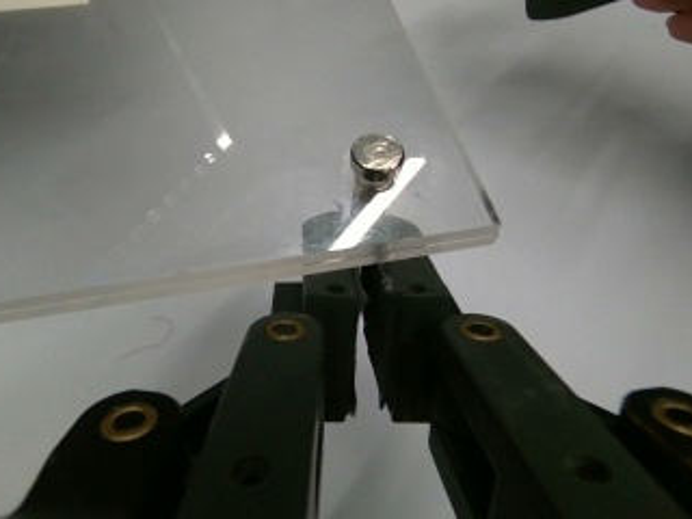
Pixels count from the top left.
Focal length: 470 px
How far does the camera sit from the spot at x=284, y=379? 6.1cm.
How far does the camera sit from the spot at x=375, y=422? 12.1cm.
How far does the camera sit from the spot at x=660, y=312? 17.0cm.
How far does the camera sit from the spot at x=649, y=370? 15.5cm.
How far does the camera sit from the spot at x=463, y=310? 14.9cm.
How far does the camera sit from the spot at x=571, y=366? 14.8cm.
